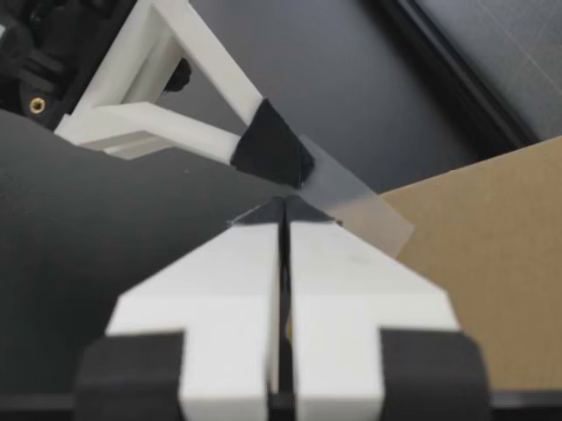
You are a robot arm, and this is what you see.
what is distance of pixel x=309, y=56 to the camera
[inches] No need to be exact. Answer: 17
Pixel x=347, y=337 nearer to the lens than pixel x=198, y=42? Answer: yes
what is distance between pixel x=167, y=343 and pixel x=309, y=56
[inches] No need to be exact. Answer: 15
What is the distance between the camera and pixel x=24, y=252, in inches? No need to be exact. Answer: 13
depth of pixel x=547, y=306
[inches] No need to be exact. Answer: 8
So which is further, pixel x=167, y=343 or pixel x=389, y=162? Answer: pixel x=389, y=162
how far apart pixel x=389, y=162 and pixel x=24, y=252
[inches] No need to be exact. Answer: 9
